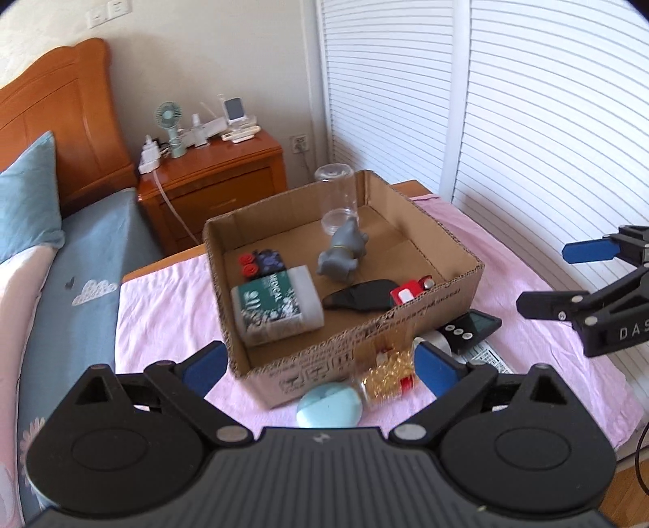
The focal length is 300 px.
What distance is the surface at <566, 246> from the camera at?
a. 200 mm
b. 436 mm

a

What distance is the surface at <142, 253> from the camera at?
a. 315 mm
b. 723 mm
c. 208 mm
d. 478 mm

b

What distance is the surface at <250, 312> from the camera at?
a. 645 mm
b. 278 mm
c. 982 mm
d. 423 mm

b

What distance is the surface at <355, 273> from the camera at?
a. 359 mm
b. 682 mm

a

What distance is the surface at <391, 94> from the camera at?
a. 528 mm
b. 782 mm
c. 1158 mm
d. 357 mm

b

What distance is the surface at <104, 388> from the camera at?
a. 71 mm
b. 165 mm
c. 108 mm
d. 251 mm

a

